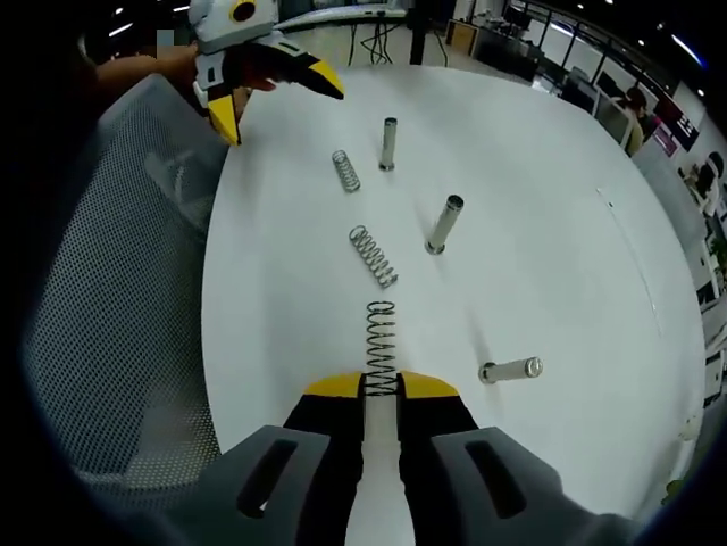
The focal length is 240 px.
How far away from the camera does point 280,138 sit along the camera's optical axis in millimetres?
267

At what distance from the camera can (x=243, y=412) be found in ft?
0.440

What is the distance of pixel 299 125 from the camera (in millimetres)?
281

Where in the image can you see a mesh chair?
[126,284]

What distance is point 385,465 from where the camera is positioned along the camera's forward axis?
12.2 cm

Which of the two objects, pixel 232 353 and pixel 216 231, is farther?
pixel 216 231

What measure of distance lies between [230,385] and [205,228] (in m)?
0.199

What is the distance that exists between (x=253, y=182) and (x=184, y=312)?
0.157 metres

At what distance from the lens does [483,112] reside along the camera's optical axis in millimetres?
330

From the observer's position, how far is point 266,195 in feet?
0.722

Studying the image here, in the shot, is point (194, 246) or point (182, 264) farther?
point (194, 246)

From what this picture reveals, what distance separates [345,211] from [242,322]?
0.425ft

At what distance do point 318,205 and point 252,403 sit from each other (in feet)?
0.578

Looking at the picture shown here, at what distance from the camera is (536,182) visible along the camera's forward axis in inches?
9.85

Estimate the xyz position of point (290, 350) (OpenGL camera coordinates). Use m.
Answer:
(-0.058, -0.057, -0.157)

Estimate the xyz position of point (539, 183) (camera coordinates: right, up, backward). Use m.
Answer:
(0.220, 0.114, -0.250)

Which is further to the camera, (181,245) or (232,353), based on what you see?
(181,245)

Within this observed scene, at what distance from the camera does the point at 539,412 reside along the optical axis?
13.3 centimetres
